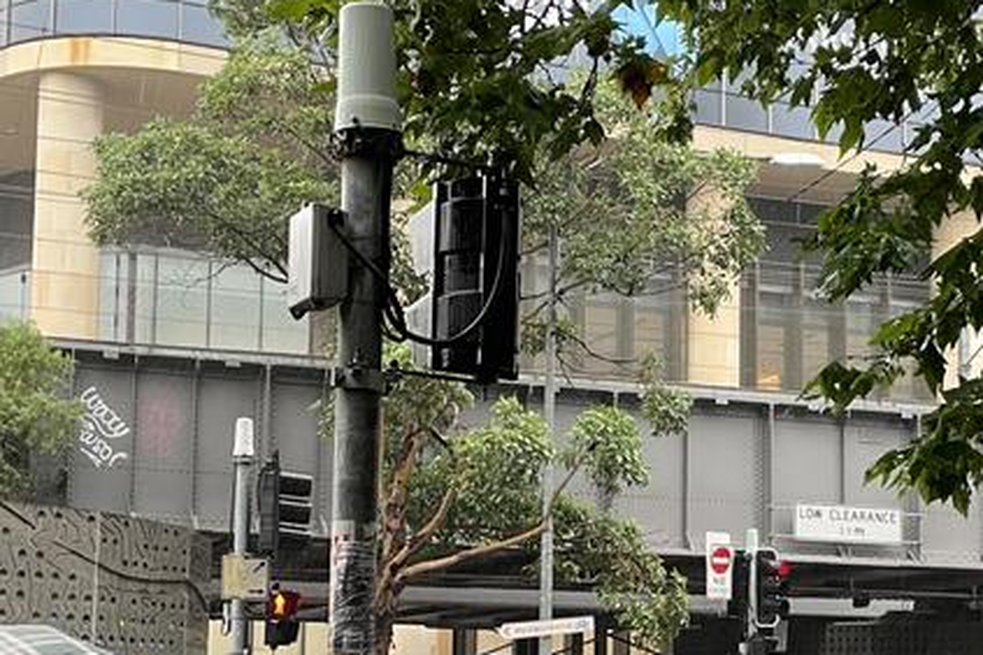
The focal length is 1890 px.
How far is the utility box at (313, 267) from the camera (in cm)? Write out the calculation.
Edge pixels: (312, 202), (312, 314)
Real size ≈ 31.7 cm
Apparent size = 314 − 202 = 112 px
Depth = focal length × real size ÷ apparent size = 1890 × 31.7 ÷ 112 = 534.9 cm
